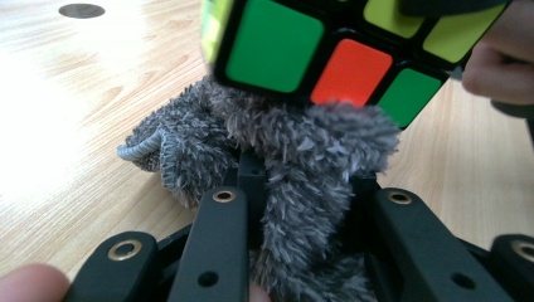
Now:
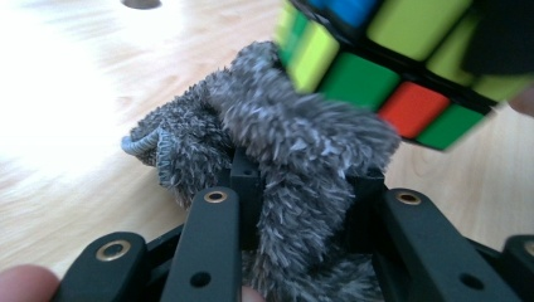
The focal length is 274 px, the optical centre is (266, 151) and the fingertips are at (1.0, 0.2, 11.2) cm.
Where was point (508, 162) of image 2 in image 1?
[466, 146]
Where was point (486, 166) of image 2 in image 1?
[446, 152]
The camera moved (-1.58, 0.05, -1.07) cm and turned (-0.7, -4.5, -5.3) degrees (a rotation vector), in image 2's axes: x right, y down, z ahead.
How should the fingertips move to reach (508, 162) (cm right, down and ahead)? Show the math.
Same point in image 1: (466, 146)
Lens distortion: small
Corrected for the turn = (466, 146) rotated by (0.7, 4.5, 5.3) degrees = (501, 163)
Disparity in x = 501 - 508 = -7 px, too small to triangulate
Estimated depth ~ 25.4 cm
Right of the camera ~ 22.6 cm
Down from the camera ~ 1.1 cm
Offset = (right, down, depth) - fingertips = (22.6, 1.1, 25.4) - (1.0, 0.2, 11.2) = (21.6, 0.9, 14.2) cm
Between the fingers? no
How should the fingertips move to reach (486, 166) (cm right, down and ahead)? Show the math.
Same point in image 1: (446, 152)
Lens distortion: small
Corrected for the turn = (446, 152) rotated by (0.7, 4.5, 5.3) degrees = (478, 167)
Disparity in x = 478 - 486 = -8 px, too small to triangulate
Estimated depth ~ 24.5 cm
Right of the camera ~ 19.9 cm
Down from the camera ~ 1.4 cm
Offset = (right, down, depth) - fingertips = (19.9, 1.4, 24.5) - (1.0, 0.2, 11.2) = (18.9, 1.2, 13.3) cm
Between the fingers? no
